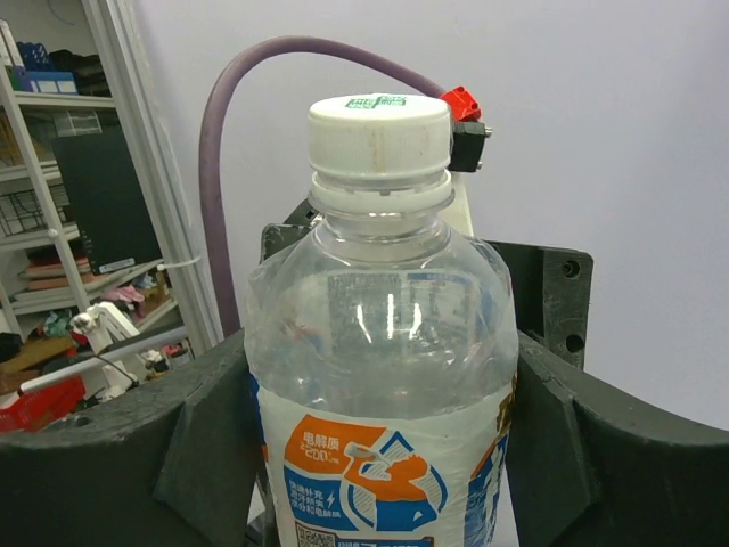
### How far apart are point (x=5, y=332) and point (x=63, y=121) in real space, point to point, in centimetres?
114.1 centimetres

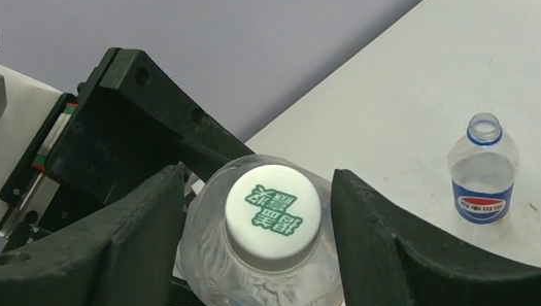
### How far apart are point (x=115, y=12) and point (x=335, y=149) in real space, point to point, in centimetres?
39.2 centimetres

